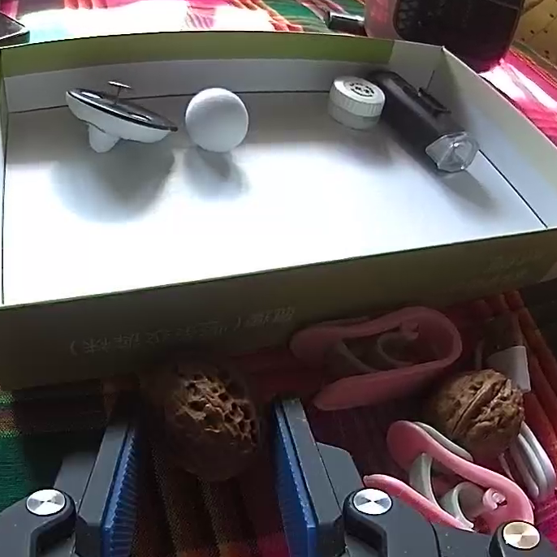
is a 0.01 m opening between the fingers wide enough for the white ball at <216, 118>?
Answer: no
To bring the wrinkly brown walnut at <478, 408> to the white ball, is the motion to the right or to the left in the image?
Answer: left
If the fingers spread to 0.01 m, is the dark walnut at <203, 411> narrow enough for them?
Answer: no
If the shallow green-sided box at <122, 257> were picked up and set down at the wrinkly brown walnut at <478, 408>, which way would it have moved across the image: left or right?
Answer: right
